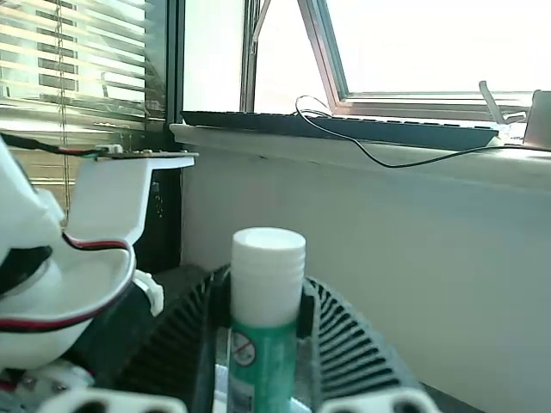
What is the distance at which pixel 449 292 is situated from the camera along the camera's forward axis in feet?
1.37

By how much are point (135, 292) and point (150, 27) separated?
2.143 feet

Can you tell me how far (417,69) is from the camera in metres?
0.80

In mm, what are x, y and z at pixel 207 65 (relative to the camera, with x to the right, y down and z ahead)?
(-148, -270, 744)

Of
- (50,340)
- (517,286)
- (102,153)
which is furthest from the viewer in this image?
(517,286)

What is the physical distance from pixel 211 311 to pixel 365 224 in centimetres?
38.1

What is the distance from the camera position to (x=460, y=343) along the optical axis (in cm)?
42.0

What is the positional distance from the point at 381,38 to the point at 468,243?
56.1 cm

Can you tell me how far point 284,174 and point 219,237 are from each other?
0.18 m

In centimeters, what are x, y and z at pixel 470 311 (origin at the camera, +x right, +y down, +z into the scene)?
(19.3, 10.9, 40.7)

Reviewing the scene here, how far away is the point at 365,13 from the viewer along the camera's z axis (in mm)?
790

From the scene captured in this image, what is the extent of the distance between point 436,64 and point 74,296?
805 mm

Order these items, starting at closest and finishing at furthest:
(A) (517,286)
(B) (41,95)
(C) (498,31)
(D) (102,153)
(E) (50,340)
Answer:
(E) (50,340) → (D) (102,153) → (A) (517,286) → (B) (41,95) → (C) (498,31)

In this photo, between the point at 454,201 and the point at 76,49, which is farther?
the point at 76,49

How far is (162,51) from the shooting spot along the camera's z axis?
0.69 metres

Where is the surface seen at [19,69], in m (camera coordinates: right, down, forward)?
(-0.383, -0.198, 0.557)

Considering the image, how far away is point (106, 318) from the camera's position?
0.13 meters

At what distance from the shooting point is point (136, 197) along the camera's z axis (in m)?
0.16

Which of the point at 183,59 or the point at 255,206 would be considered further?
the point at 183,59

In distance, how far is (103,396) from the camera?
0.232ft

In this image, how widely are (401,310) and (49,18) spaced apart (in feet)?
2.11

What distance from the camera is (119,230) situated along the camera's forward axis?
154 millimetres

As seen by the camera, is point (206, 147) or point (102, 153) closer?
point (102, 153)
